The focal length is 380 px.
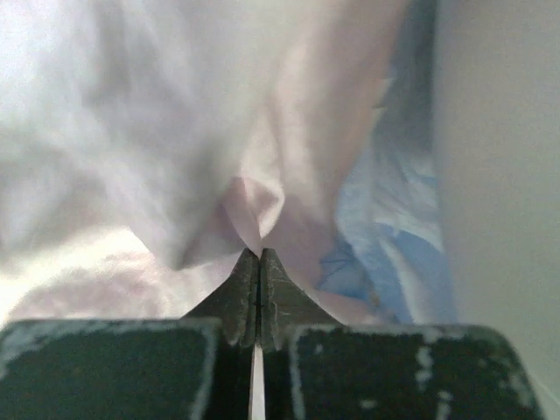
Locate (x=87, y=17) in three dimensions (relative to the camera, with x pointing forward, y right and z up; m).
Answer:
(0.123, -0.067, 0.067)

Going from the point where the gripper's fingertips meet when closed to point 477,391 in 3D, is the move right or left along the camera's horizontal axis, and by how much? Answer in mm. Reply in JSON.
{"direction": "right", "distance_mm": 23}

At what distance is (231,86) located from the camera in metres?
0.146

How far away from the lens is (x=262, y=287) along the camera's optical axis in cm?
10.3

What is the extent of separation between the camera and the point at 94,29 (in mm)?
125

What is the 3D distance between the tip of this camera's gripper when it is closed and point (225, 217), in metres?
0.024

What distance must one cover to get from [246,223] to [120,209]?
5.3 cm

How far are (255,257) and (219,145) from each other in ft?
0.166

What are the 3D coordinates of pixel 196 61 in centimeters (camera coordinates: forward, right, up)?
(13.9, -3.2, 5.7)

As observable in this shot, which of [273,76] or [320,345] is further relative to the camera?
[273,76]

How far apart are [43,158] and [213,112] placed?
0.067m

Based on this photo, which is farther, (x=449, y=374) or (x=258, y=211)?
(x=258, y=211)

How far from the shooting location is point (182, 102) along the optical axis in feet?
0.467

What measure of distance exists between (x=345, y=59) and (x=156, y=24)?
0.250 ft

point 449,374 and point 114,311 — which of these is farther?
point 114,311

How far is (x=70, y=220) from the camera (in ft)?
0.488

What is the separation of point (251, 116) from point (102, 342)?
0.131 m

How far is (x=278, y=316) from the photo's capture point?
3.09 inches

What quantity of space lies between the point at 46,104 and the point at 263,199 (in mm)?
90

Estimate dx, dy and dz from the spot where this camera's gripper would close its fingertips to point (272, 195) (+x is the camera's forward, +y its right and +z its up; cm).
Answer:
(1.4, 0.5, 2.4)

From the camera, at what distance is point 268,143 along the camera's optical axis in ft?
0.522

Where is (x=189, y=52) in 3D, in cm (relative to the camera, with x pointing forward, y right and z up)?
(13.7, -3.4, 6.0)

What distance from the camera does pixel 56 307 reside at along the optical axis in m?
0.154

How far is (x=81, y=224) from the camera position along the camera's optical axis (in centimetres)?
15.1
